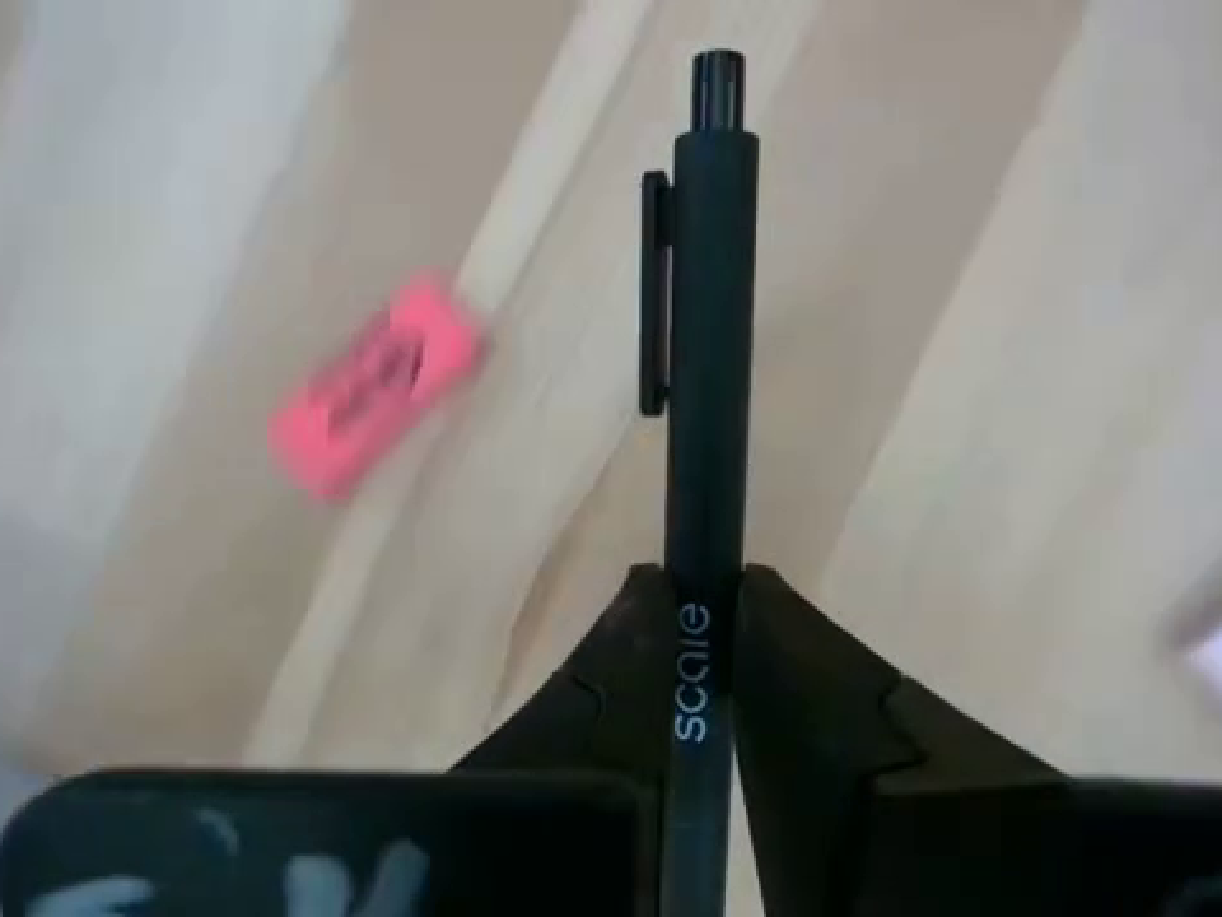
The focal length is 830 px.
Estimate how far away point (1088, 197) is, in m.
0.163
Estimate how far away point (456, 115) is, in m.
0.177
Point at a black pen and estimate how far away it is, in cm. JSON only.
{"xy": [698, 207], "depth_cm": 9.5}
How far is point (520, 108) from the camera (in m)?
0.175
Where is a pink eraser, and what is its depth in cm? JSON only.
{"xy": [342, 421], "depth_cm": 17.2}
